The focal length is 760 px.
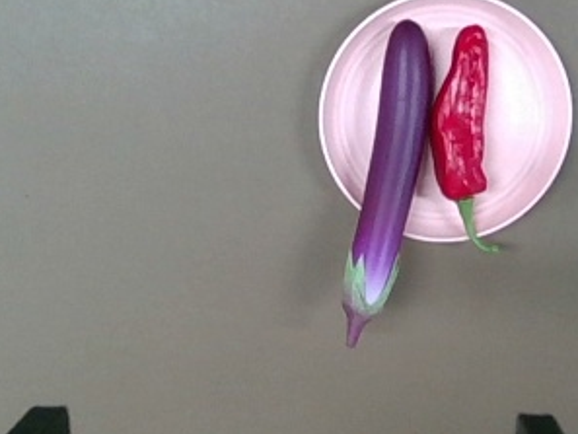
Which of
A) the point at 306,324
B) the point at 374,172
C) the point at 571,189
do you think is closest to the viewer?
the point at 374,172

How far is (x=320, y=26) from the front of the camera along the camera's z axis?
1.973 ft

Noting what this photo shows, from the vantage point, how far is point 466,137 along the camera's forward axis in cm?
55.8

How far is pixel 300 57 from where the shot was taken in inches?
23.95

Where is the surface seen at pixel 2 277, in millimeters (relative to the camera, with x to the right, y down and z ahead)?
(-246, 51, 673)

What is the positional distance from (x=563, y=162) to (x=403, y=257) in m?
0.154

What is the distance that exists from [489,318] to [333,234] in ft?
0.494

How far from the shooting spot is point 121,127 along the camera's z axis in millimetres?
635

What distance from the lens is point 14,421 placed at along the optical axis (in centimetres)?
70.0

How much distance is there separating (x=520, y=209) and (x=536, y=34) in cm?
13.8

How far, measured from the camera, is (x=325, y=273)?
2.111ft

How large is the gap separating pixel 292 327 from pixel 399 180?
17.6cm

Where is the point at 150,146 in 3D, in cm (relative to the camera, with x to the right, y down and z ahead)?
(-11.4, -5.9, 63.6)

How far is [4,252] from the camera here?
66.8 cm

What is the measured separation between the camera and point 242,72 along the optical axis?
616mm

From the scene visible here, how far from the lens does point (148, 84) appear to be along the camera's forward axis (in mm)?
625

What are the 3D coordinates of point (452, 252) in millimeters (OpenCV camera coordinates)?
(138, 29, 629)

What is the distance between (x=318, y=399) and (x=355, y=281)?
0.153 meters

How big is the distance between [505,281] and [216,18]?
32.3 centimetres

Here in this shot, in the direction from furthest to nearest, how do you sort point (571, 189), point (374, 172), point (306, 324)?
point (306, 324) → point (571, 189) → point (374, 172)

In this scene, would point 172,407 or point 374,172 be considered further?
point 172,407

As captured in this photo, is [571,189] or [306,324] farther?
[306,324]

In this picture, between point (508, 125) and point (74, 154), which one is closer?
point (508, 125)
